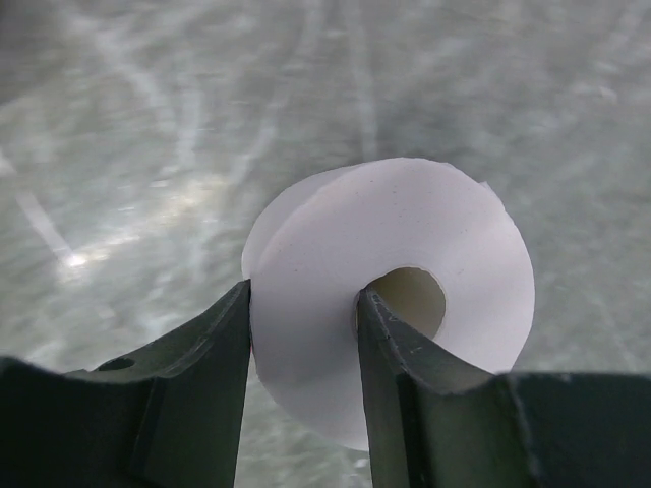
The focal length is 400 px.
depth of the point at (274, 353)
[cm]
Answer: around 13.6 cm
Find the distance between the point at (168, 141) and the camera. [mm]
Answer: around 226 mm
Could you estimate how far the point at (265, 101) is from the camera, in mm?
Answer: around 228 mm
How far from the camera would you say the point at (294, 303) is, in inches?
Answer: around 5.3 in
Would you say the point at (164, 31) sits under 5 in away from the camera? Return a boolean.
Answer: false
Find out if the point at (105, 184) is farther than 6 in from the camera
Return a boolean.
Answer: true
